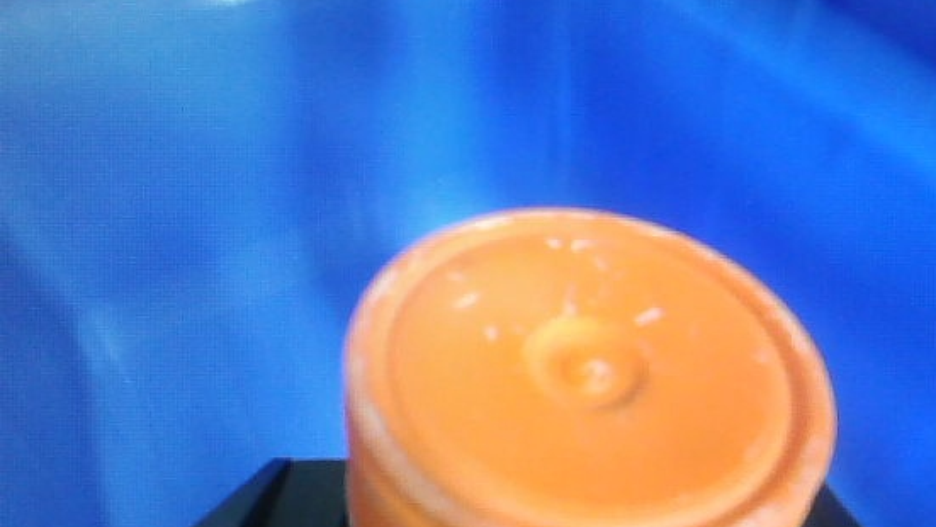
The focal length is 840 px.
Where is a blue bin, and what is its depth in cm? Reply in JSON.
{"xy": [240, 155], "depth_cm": 39.4}
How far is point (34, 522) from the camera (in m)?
0.254
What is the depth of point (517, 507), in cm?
7.2
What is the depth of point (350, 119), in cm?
41.4
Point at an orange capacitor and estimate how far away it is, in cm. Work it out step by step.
Location: (586, 412)
Endpoints: (349, 462), (829, 462)
Size in pixels = 829 − 349 = 480 px
Physical size ≈ 4.5 cm
Depth = focal length × physical size ÷ size in pixels = 840 × 4.5 ÷ 480 = 7.9 cm
